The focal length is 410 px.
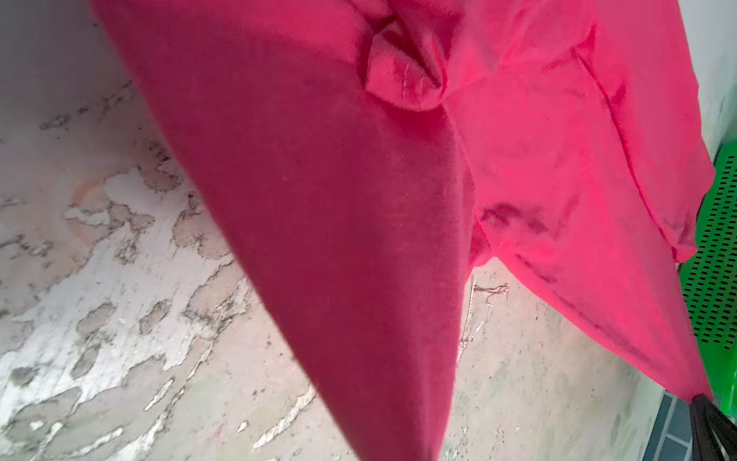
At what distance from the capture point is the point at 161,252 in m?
0.15

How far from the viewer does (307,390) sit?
0.19 m

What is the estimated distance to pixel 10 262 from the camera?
0.414 ft

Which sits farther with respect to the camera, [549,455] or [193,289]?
[549,455]

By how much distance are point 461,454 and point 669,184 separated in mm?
312

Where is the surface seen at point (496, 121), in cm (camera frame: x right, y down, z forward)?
(7.0, -5.4, 21.9)

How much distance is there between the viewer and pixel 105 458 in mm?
149

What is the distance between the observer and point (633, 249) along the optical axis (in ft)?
1.06

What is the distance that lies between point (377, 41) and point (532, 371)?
276 mm

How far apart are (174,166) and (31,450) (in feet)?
0.30

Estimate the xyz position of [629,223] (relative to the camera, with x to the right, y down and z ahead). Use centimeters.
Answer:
(21.6, -0.4, 31.9)

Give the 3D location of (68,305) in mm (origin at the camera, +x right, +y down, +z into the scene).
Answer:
(-89, 21, 135)

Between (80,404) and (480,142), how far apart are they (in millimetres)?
192

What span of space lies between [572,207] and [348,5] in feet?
0.66

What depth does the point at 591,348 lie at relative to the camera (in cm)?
39.7

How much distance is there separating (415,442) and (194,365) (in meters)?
0.10

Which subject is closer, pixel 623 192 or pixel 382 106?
pixel 382 106

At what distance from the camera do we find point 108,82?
131mm

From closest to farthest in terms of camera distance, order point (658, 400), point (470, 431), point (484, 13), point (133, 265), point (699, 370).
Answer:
point (133, 265) → point (484, 13) → point (470, 431) → point (699, 370) → point (658, 400)

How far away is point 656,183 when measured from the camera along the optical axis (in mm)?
354

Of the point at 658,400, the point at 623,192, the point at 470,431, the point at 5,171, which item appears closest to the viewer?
the point at 5,171

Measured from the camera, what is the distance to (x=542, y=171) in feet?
0.82
